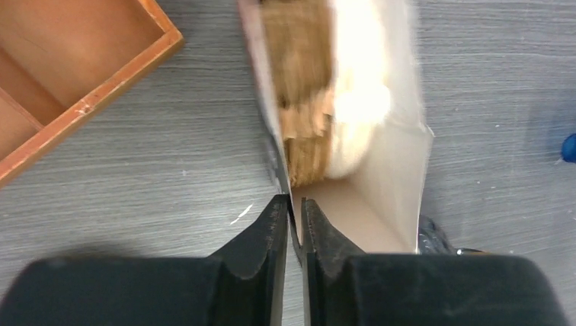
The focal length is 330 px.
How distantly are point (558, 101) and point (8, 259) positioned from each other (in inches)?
19.47

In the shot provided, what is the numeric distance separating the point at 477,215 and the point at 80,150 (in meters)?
0.359

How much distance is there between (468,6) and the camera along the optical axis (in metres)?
0.272

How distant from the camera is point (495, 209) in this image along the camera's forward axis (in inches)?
13.30

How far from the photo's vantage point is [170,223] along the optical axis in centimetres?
25.3

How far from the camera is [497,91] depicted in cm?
30.1

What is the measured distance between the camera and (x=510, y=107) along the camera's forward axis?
310 millimetres

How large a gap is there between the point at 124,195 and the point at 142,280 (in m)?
0.230

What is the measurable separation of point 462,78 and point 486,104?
4.0 centimetres

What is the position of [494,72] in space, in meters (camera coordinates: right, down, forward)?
(0.190, -0.083, 0.295)

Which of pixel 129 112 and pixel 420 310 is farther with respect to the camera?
pixel 129 112

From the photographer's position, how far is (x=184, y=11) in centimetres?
22.0

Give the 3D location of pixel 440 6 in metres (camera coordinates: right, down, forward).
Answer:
(0.125, -0.128, 0.265)

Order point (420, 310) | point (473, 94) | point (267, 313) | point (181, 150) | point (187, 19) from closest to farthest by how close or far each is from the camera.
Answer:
point (420, 310), point (267, 313), point (187, 19), point (181, 150), point (473, 94)

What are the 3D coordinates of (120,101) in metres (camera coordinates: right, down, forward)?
(-0.112, -0.041, 0.224)

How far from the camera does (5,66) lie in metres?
0.186

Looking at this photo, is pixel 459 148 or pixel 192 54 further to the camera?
pixel 459 148

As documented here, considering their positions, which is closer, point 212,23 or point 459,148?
point 212,23

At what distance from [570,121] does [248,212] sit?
13.62 inches

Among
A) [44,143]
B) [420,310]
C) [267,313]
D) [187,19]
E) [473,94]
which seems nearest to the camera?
[420,310]

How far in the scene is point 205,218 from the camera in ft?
0.849

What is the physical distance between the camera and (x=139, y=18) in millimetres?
212

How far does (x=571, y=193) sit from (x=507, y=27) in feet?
0.706
